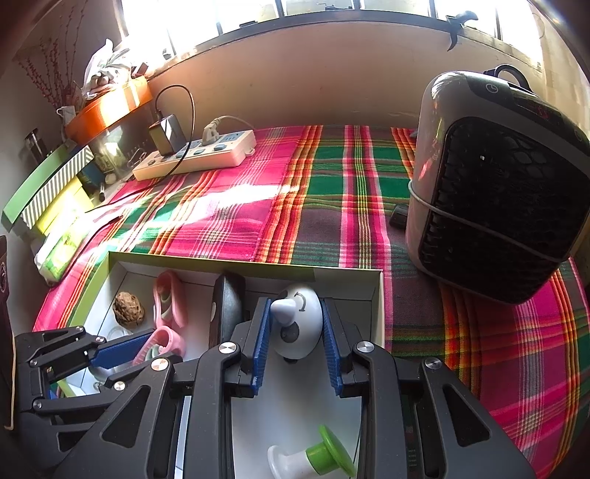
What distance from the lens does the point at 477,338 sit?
103 millimetres

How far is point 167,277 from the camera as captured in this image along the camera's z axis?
0.513 feet

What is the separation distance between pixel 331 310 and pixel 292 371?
0.154 feet

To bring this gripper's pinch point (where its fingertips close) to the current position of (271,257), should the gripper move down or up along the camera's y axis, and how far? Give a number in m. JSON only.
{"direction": "up", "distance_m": 0.029}

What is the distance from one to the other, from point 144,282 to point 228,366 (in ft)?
0.530

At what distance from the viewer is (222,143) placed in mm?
292

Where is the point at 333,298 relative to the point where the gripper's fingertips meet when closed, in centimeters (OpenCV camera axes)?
(2.4, -0.4, 1.2)

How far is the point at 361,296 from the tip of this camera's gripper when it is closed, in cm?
4.2

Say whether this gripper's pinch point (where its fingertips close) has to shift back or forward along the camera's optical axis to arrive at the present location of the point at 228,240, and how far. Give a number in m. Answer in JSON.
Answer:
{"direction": "forward", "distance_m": 0.070}

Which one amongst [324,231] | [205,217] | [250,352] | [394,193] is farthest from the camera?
[205,217]

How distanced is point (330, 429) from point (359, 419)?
0.63 inches

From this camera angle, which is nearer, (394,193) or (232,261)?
(232,261)

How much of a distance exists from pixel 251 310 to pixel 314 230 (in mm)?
84

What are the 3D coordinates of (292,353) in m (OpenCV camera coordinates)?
(-0.001, 0.056, 0.110)

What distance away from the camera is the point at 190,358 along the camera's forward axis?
130 mm

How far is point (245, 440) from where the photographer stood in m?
0.093

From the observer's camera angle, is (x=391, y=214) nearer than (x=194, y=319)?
No

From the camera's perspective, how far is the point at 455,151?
7.5 cm

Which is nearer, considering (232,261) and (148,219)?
(232,261)

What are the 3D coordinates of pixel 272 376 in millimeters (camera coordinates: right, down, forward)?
(-12, 76, 118)

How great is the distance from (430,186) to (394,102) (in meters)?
0.346

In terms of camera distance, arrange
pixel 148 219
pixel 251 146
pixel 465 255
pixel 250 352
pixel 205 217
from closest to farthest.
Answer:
1. pixel 250 352
2. pixel 465 255
3. pixel 205 217
4. pixel 148 219
5. pixel 251 146

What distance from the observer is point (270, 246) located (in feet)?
0.608

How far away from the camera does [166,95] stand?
404 mm

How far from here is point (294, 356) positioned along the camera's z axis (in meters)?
0.112

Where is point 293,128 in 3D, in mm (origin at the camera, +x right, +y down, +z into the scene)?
(1, -203, 352)

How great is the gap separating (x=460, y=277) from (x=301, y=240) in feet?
0.403
